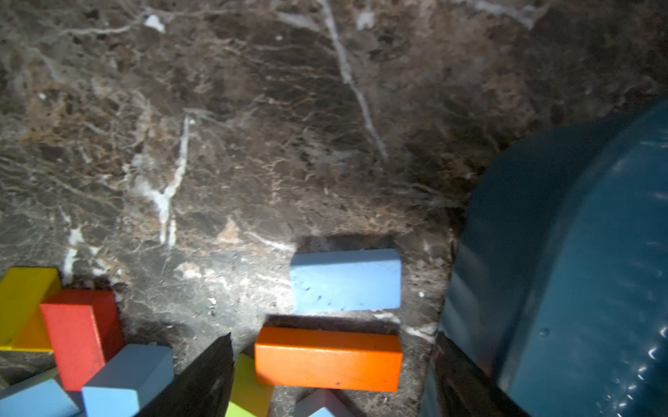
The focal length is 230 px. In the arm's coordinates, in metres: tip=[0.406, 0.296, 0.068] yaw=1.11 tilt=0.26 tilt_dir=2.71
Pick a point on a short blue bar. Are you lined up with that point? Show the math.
Short blue bar: at (346, 281)
Spot straight below the gripper: (332, 297)
Offset right in the picture ≈ 0.007 m
Offset up in the picture ≈ 0.010 m
Picture right, in the arm's axes = (cos(yaw), sin(yaw)) = (cos(1.11), sin(1.11)) = (0.445, 0.896)
Picture up, in the arm's axes = (-sin(yaw), cos(yaw)) = (-0.896, 0.445)
Move = offset right · picture right + offset up · picture up = 0.007 · (0.445, 0.896) + 0.010 · (-0.896, 0.445) = (-0.006, 0.011) m
Goal = tip + move = (0.406, 0.296) + (-0.006, 0.011) = (0.400, 0.307) m
Distance to move = √((-0.006)² + 0.011²) = 0.013 m
Lined up (within 0.02 m)? 0.013 < 0.02, so yes
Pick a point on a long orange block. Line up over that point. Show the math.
Long orange block: at (327, 359)
Spot straight below the gripper: (332, 297)
Offset right in the picture ≈ -0.003 m
Offset up in the picture ≈ -0.038 m
Picture right, in the arm's axes = (cos(yaw), sin(yaw)) = (cos(1.11), sin(1.11)) = (0.445, 0.896)
Picture up, in the arm's axes = (-sin(yaw), cos(yaw)) = (-0.896, 0.445)
Move = offset right · picture right + offset up · picture up = -0.003 · (0.445, 0.896) + (-0.038) · (-0.896, 0.445) = (0.033, -0.020) m
Goal = tip + move = (0.406, 0.296) + (0.033, -0.020) = (0.439, 0.276) m
Distance to move = √(0.033² + (-0.020)²) = 0.039 m
Already lined up (within 0.02 m)? 0.039 ≥ 0.02, so no
